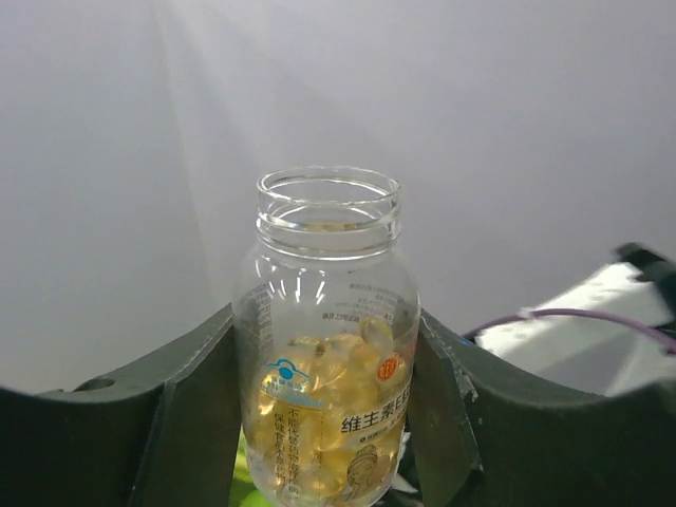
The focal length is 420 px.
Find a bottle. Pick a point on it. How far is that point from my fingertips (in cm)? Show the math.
Where the fingertips would meet: pixel (325, 307), depth ≈ 14.9 cm
Bottle: pixel (327, 303), depth ≈ 9.6 cm
Forward = object depth - fingertip depth = 9.6 - 14.9 = -5.3 cm
Right of the fingertips ≈ 0.1 cm
Down from the fingertips ≈ -0.7 cm
Distance = √(forward² + right² + down²) = √((-5.3)² + 0.1² + (-0.7)²) = 5.3 cm
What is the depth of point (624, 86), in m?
0.596
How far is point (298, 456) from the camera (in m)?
0.106
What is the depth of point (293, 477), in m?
0.109
